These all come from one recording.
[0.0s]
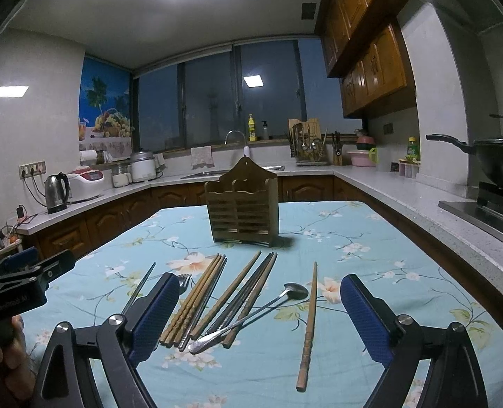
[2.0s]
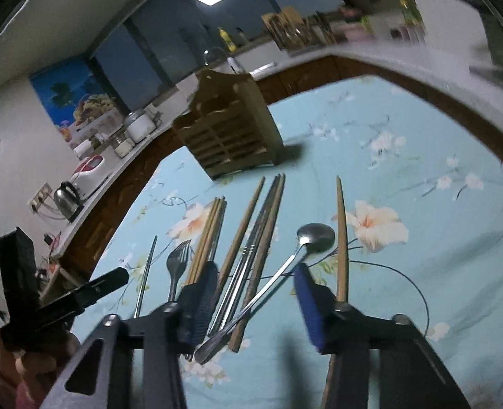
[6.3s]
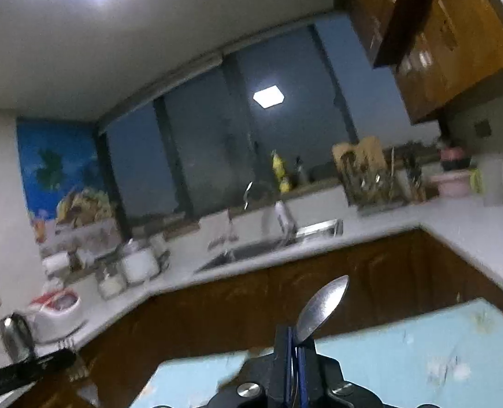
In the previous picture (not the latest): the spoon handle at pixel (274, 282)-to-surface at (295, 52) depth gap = 1.10 meters
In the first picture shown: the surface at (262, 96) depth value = 2.03 meters
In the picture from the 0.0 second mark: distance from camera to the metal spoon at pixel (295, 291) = 0.28 meters
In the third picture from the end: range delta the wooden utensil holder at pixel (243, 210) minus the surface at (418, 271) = 0.18 meters
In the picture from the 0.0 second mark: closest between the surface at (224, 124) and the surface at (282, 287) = The surface at (282, 287)
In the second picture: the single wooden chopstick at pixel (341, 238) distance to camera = 0.18 meters
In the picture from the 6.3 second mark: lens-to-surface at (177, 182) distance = 2.21 meters
